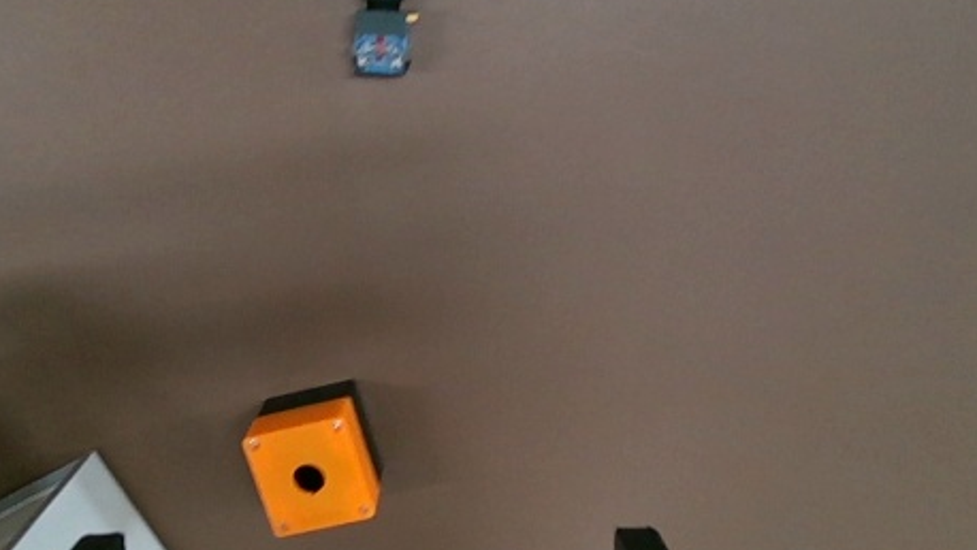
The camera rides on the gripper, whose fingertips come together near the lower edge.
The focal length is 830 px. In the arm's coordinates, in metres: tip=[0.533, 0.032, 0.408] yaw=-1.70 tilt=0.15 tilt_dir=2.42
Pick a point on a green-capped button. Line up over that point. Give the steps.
Green-capped button: at (382, 18)
Going straight down, the gripper lands at: (455, 186)
Error right in the picture ≈ -0.044 m
Error up in the picture ≈ 0.111 m
Picture right, in the arm's axes = (cos(yaw), sin(yaw)) = (cos(-1.70), sin(-1.70)) = (-0.129, -0.992)
Picture up, in the arm's axes = (-sin(yaw), cos(yaw)) = (0.992, -0.129)
Move = error right · picture right + error up · picture up = -0.044 · (-0.129, -0.992) + 0.111 · (0.992, -0.129) = (0.116, 0.029) m
Goal = tip + move = (0.533, 0.032) + (0.116, 0.029) = (0.649, 0.061) m
Length of the move = √(0.116² + 0.029²) = 0.120 m
Lined up before moving (within 0.02 m)? 0.120 ≥ 0.02, so no
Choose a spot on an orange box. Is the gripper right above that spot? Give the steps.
Orange box: at (312, 465)
Going straight down, the gripper lands at: (455, 186)
Error right in the picture ≈ -0.097 m
Error up in the picture ≈ -0.185 m
Picture right, in the arm's axes = (cos(yaw), sin(yaw)) = (cos(-1.70), sin(-1.70)) = (-0.129, -0.992)
Picture up, in the arm's axes = (-sin(yaw), cos(yaw)) = (0.992, -0.129)
Move = error right · picture right + error up · picture up = -0.097 · (-0.129, -0.992) + (-0.185) · (0.992, -0.129) = (-0.171, 0.120) m
Goal = tip + move = (0.533, 0.032) + (-0.171, 0.120) = (0.362, 0.152) m
Length of the move = √((-0.171)² + 0.120²) = 0.209 m
Lined up (within 0.02 m)? 0.209 ≥ 0.02, so no
